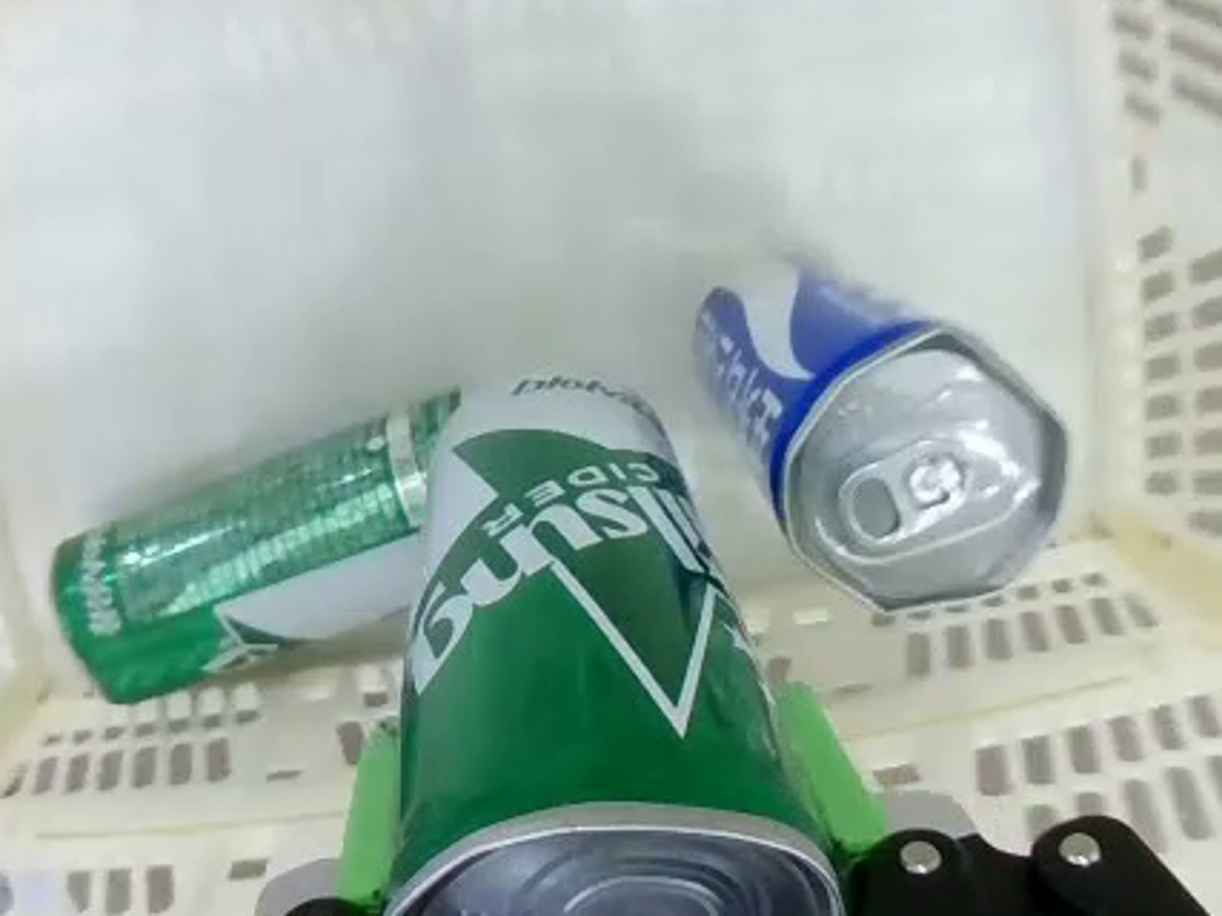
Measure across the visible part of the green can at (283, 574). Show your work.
Physical size ≈ 4.9 cm
Edges: (244, 474), (309, 640)
Size in pixels = √((309 − 244)² + (640 − 474)²) = 178 px
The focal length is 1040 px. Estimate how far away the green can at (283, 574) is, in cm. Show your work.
Depth = focal length × physical size / size in pixels = 1040 × 4.9 / 178 = 28.6 cm
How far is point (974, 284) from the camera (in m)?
0.290
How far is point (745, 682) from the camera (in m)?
0.127
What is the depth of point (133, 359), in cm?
29.5
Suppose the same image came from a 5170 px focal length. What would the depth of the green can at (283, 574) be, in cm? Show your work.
Depth = focal length × physical size / size in pixels = 5170 × 4.9 / 178 = 142.3 cm
